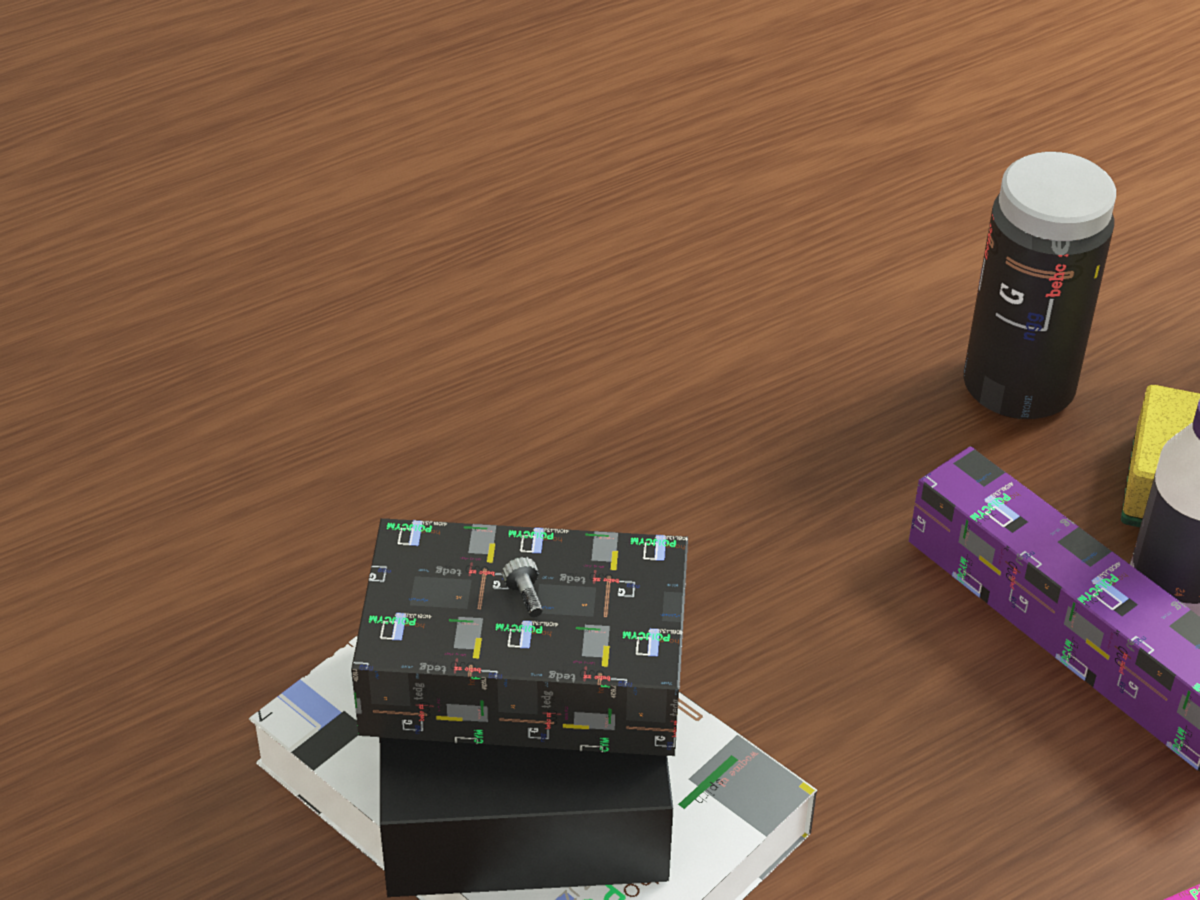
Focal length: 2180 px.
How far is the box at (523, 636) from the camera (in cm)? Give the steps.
Real span ≈ 13.0 cm
Edge pixels: (359, 627), (681, 646)
Span in the image = √((681 - 359)² + (646 - 627)²) = 323 px
Distance from the camera = focal length × real span / span in the image = 2180 × 13.0 / 323 = 87.7 cm
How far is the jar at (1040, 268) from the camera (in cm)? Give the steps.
Real span ≈ 14.4 cm
Edge pixels: (1007, 416), (1067, 154)
Span in the image = √((1067 - 1007)² + (416 - 154)²) = 269 px
Distance from the camera = focal length × real span / span in the image = 2180 × 14.4 / 269 = 116.7 cm
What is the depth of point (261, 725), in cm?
96.6
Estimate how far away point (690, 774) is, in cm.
95.0
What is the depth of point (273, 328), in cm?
120.1
